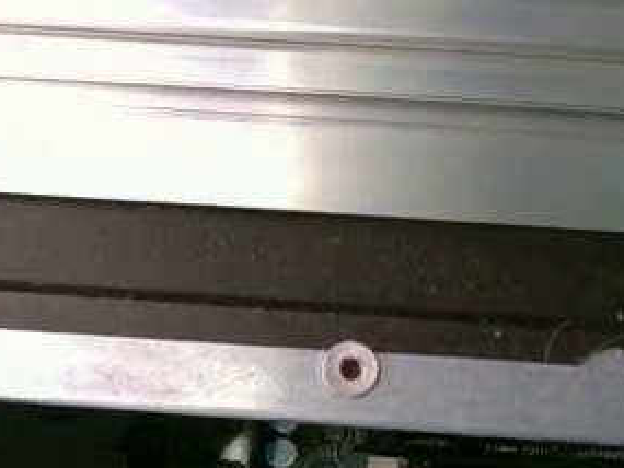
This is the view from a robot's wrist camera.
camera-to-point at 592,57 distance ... 0.25 m
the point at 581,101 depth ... 0.25 m
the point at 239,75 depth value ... 0.27 m
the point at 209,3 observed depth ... 0.28 m
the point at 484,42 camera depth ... 0.26 m
